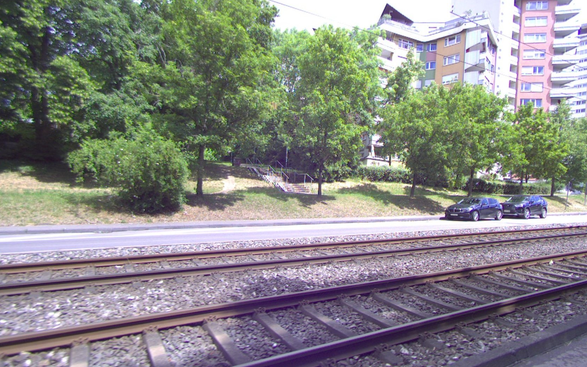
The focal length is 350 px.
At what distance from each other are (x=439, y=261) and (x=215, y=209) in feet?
37.9

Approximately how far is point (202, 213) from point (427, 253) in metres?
10.6

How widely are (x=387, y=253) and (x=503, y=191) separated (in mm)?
38381

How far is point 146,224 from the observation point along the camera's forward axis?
13.2 metres

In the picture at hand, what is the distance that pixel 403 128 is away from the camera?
2331 centimetres

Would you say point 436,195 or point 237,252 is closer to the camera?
point 237,252

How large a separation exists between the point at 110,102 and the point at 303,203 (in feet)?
41.0

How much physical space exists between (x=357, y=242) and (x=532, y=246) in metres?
5.26

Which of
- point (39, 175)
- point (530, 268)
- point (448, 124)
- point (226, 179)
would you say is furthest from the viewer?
point (226, 179)

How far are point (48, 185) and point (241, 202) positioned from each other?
1078 cm

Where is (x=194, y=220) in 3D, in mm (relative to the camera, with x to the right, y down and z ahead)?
(-4142, 1511, 14524)

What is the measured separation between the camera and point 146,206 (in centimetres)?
1529

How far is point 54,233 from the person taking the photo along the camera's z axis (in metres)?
10.9

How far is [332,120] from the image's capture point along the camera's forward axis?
22590 millimetres

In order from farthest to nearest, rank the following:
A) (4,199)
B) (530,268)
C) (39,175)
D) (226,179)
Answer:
(226,179) → (39,175) → (4,199) → (530,268)

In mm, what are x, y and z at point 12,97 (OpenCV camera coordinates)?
(-17623, -5176, 22040)

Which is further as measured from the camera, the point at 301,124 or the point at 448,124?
the point at 448,124

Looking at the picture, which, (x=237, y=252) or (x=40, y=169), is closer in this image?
(x=237, y=252)

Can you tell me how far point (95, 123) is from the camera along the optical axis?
1913 centimetres

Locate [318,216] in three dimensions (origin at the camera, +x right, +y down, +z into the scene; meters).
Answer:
(1.32, 1.68, 18.42)

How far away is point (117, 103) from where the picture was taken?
63.0ft

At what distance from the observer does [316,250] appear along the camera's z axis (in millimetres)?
8750

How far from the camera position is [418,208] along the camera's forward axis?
2407 cm
